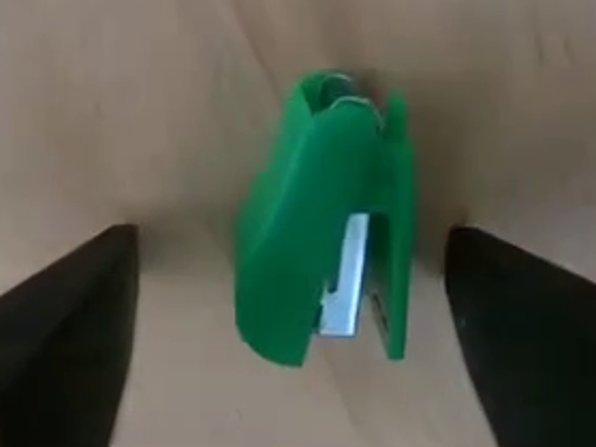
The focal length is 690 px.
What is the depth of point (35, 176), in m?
0.112
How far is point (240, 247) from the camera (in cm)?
10.4
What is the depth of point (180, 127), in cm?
10.8
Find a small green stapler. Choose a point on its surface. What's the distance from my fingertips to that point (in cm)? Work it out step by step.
Where the fingertips would meet: at (304, 272), depth: about 11.0 cm
Small green stapler: at (323, 221), depth: about 9.3 cm
Forward = object depth - fingertip depth = 9.3 - 11.0 = -1.7 cm
Right of the fingertips: about 0.1 cm
Down from the fingertips: about -1.0 cm
Total distance = sqrt(forward^2 + right^2 + down^2) = sqrt((-1.7)^2 + 0.1^2 + (-1.0)^2) = 2.0 cm
